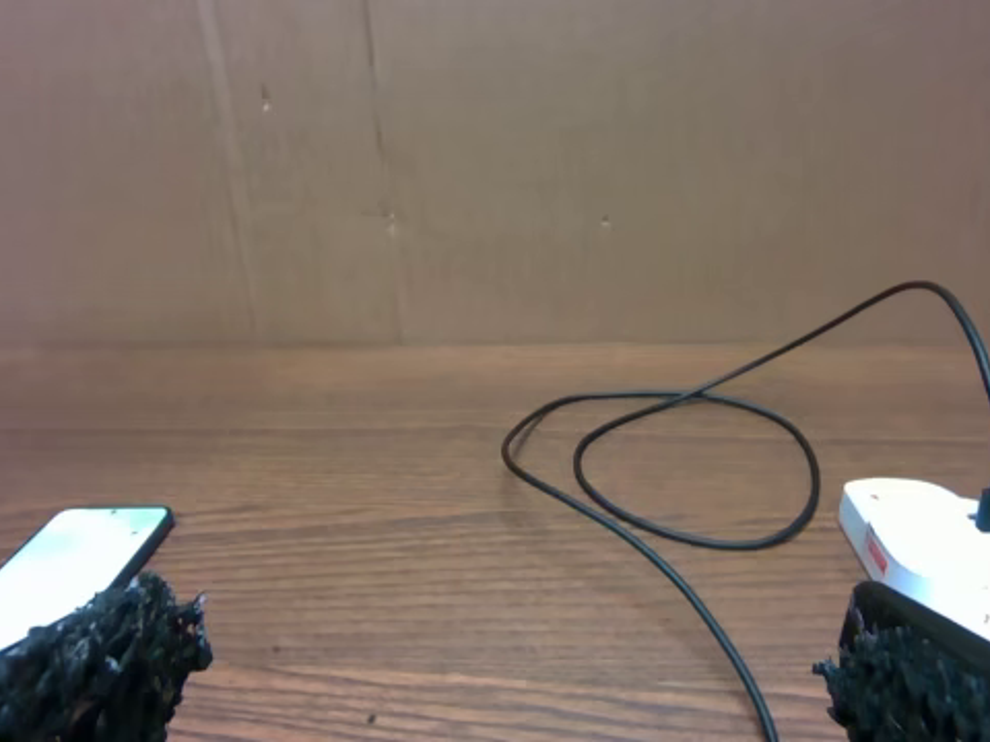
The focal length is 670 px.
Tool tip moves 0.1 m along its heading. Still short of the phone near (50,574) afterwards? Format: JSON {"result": true}
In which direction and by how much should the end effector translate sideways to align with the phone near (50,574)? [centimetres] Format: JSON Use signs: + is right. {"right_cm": -26}
